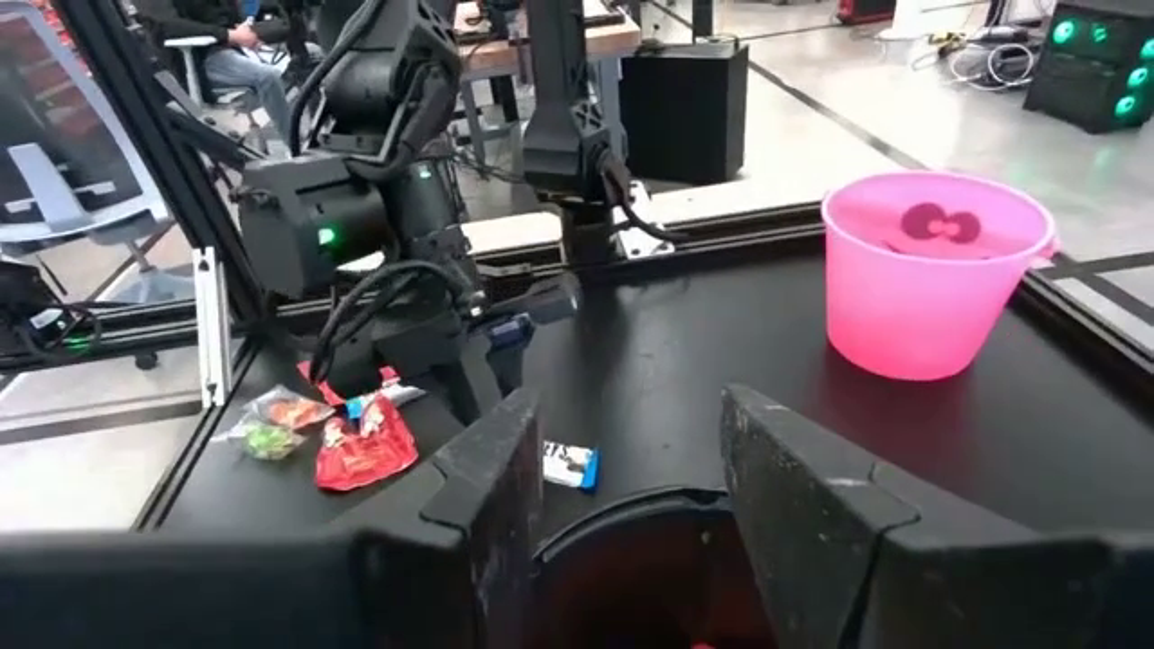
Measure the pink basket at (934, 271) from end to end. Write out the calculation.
True span ≈ 16.8 cm
Edges: (939, 173), (939, 379)
Span in the image = 379 - 173 = 206 px
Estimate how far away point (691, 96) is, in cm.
254.4
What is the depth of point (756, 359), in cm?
49.0
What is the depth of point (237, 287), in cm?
57.9
